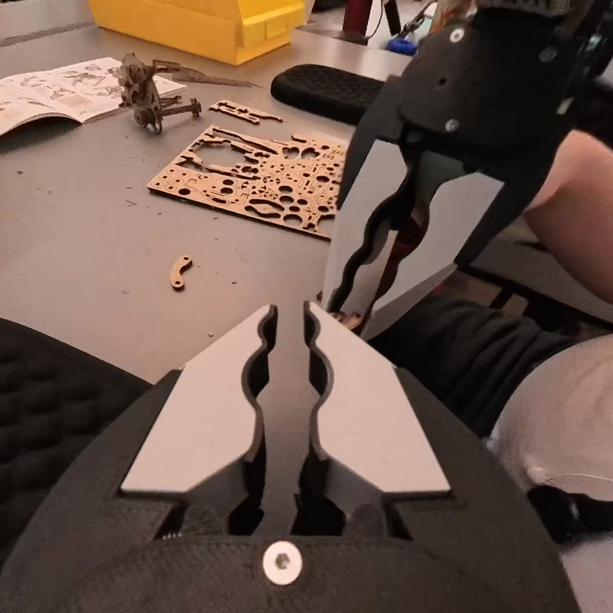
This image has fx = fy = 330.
Q: Could you check if the spot at 350,131 is closer to the camera than 90cm? (yes/no)
A: yes
Q: how far away is the spot at 204,256 from the camera in this shot
Round it.
A: 24cm
Q: Judging from the image, how far is the spot at 350,131 from the spot at 456,144? Round it.
A: 28cm
Q: Checking: how far is the spot at 28,32 from the spot at 204,256? Round it.
A: 56cm
Q: Estimate depth: the spot at 110,172. Round it.
A: 29cm
